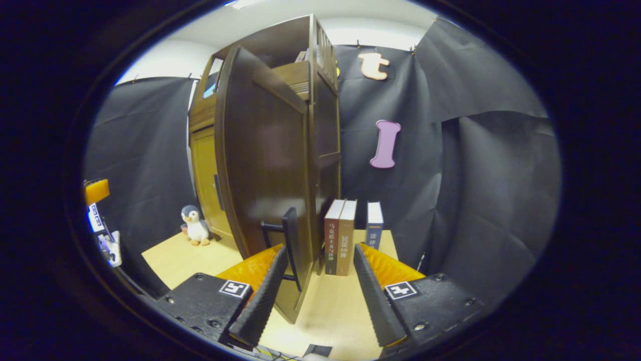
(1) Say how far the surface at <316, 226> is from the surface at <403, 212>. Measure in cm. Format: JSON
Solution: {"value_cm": 70.1}
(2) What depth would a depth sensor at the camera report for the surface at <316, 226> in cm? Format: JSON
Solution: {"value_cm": 41.6}
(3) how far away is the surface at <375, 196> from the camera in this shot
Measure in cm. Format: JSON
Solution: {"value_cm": 90.9}
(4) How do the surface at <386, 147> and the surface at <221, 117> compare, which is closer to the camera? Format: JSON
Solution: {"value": "surface at <221, 117>"}
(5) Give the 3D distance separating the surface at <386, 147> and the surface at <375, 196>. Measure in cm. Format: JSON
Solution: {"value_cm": 32.9}
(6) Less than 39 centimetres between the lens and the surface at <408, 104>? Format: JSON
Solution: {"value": false}
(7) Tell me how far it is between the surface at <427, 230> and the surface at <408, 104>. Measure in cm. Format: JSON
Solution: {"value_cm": 90.4}
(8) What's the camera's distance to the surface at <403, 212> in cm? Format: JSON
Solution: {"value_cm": 87.9}
